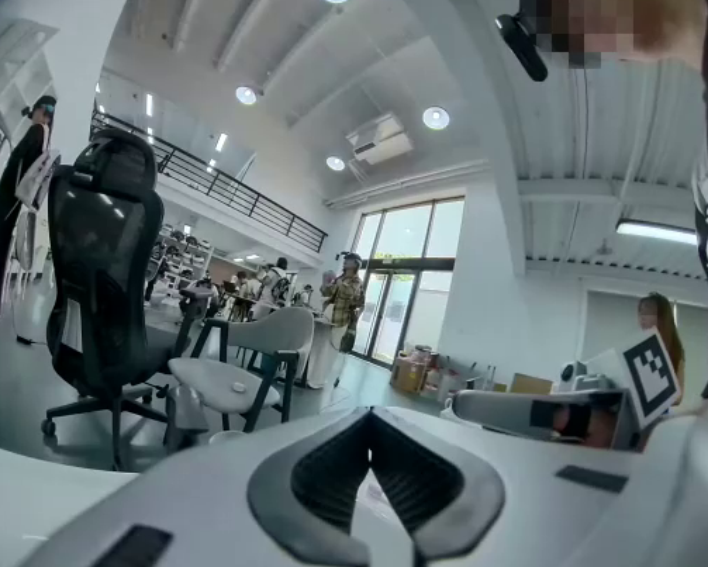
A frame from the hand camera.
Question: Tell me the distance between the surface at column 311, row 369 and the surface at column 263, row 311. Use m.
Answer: about 1.45 meters

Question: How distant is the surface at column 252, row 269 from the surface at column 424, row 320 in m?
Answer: about 4.81 meters

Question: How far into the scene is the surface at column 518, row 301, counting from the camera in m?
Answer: about 2.96 meters

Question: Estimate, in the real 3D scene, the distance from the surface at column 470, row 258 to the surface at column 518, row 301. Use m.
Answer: about 1.24 meters

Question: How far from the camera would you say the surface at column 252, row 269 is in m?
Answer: about 5.86 meters

